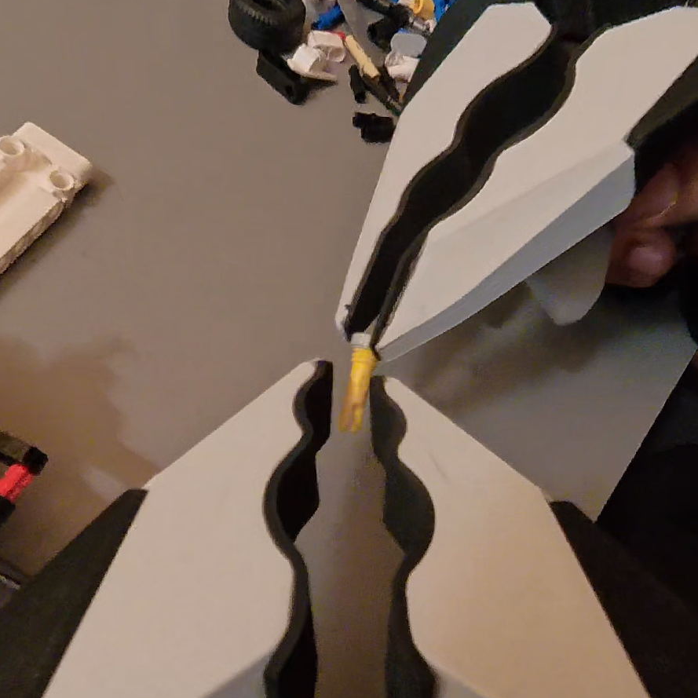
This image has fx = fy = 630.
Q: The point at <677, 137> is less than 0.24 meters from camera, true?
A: yes
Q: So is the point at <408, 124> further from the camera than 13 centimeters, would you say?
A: yes
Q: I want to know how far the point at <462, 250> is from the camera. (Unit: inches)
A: Roughly 5.4 inches from the viewpoint.
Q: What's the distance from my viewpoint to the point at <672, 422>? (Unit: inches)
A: The camera is 9.5 inches from the point at <672, 422>.
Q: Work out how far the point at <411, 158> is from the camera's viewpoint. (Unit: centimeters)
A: Somewhere near 15.9 centimeters.
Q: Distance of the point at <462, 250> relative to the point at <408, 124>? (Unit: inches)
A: Best guess: 1.8 inches.
